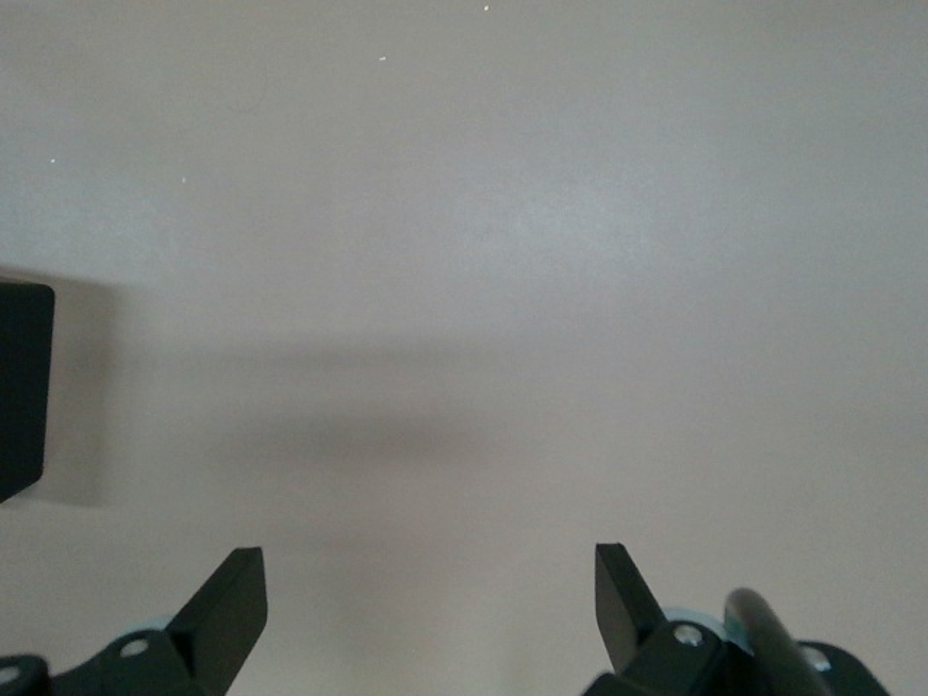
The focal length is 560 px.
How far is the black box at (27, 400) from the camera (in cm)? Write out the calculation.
True size ≈ 21.8 cm
Endpoints: (27, 283), (27, 486)
Size in pixels = 486 − 283 = 203 px
Distance = focal length × true size / size in pixels = 560 × 21.8 / 203 = 60.1 cm
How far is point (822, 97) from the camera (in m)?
0.559
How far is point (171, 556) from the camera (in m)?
0.634
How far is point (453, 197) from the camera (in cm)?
58.0
